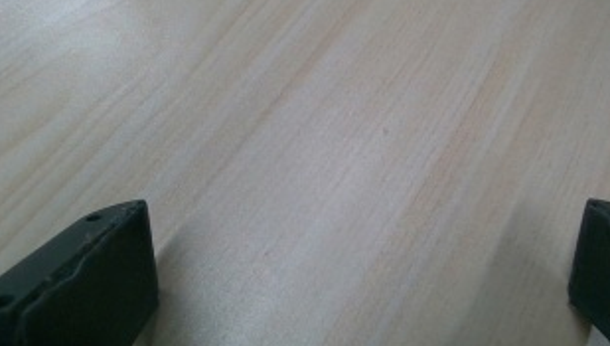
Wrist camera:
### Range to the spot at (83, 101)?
12.7 centimeters

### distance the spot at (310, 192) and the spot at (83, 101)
7.2 centimeters

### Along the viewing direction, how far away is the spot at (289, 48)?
13.4 centimeters

